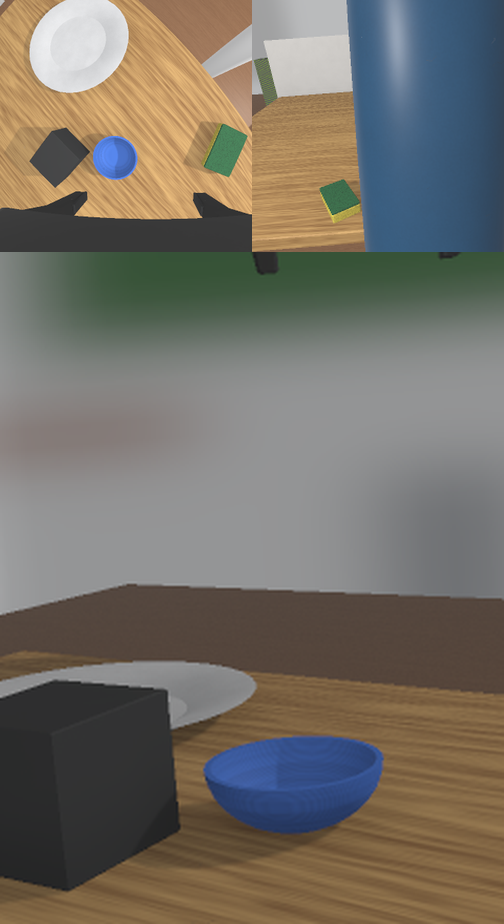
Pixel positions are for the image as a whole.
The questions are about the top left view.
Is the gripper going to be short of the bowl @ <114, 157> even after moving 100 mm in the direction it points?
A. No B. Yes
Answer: B. Yes
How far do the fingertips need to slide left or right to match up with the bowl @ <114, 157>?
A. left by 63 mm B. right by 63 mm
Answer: A. left by 63 mm
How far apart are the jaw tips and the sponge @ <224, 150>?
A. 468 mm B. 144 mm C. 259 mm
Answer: C. 259 mm
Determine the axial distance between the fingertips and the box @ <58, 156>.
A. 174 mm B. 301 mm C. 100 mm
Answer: A. 174 mm
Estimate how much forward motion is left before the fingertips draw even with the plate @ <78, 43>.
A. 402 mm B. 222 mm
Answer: B. 222 mm
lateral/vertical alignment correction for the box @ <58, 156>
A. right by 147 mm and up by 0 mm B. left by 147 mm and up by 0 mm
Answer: B. left by 147 mm and up by 0 mm
